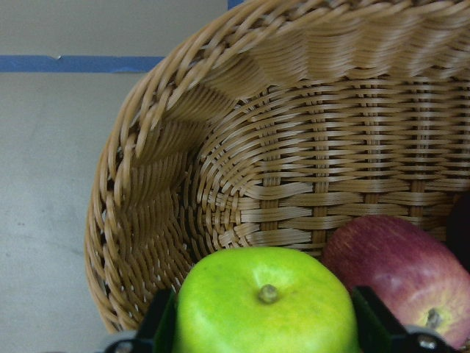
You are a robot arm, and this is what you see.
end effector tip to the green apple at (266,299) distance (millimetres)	28
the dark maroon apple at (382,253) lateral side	right
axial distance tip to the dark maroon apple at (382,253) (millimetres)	21
